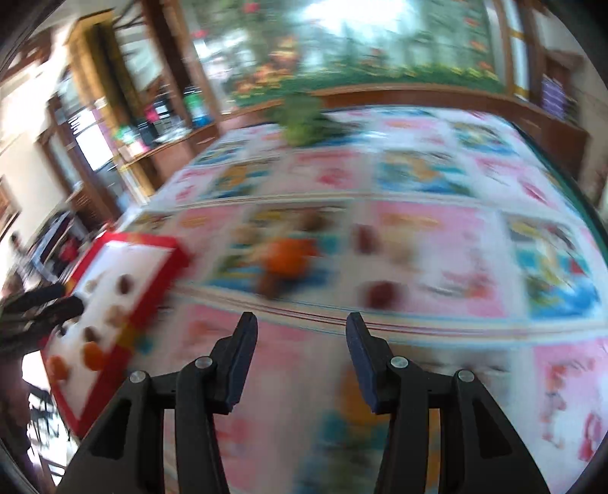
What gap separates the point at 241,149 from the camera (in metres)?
0.492

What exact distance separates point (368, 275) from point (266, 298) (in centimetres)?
8.5

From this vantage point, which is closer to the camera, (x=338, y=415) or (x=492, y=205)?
(x=338, y=415)

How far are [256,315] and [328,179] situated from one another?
19.7 cm

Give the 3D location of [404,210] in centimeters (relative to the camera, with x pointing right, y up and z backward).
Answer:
(10.4, 4.7, -21.7)

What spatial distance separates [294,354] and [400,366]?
9.2cm

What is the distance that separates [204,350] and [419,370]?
16.0 cm

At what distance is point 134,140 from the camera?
4.380ft

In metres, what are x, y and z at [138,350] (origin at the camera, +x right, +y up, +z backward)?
(-0.164, -0.094, -0.180)

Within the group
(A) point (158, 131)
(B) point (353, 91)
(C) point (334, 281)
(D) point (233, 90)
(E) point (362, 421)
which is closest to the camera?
(E) point (362, 421)

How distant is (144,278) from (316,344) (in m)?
0.234

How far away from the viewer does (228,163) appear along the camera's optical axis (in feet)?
1.459

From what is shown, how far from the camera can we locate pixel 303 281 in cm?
19.2

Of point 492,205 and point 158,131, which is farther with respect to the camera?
point 158,131

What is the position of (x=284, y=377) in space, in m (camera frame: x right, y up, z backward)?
(-0.012, -0.080, -0.140)

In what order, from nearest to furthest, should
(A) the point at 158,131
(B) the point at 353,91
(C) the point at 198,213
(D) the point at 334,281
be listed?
1. (D) the point at 334,281
2. (C) the point at 198,213
3. (B) the point at 353,91
4. (A) the point at 158,131

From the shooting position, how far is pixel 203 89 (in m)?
1.082

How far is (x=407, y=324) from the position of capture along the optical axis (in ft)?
0.469

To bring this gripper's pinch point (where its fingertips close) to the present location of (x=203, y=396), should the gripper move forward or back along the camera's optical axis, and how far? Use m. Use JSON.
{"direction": "back", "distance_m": 0.071}

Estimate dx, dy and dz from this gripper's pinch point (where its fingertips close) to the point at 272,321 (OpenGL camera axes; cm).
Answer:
(-2.3, -1.3, -4.4)

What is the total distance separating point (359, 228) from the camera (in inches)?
8.28

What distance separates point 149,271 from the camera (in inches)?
10.06

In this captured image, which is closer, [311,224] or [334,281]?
[334,281]

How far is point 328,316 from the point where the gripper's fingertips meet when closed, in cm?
4.0

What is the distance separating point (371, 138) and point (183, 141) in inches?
52.68

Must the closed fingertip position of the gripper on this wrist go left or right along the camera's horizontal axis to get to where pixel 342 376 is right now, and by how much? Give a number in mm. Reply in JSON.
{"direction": "right", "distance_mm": 24}

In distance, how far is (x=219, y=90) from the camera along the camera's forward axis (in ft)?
3.755
